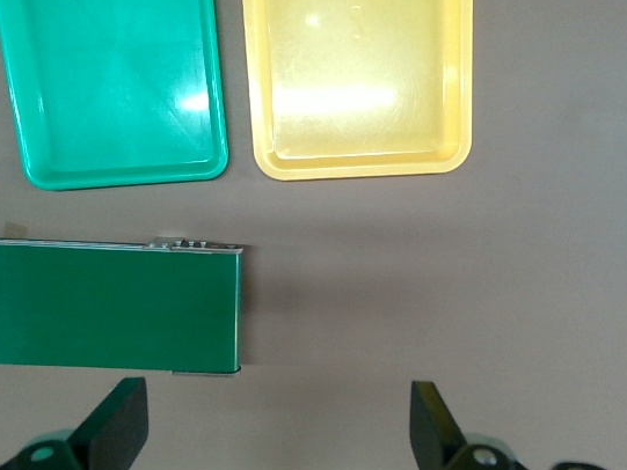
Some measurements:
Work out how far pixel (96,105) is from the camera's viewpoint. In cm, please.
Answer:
roughly 55.2 cm
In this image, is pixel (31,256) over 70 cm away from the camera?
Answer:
no
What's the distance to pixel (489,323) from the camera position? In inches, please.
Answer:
roughly 24.2 in
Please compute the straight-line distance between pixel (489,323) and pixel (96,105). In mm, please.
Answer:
roughly 587 mm
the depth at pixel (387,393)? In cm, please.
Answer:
roughly 63.2 cm
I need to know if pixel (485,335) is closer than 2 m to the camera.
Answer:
yes
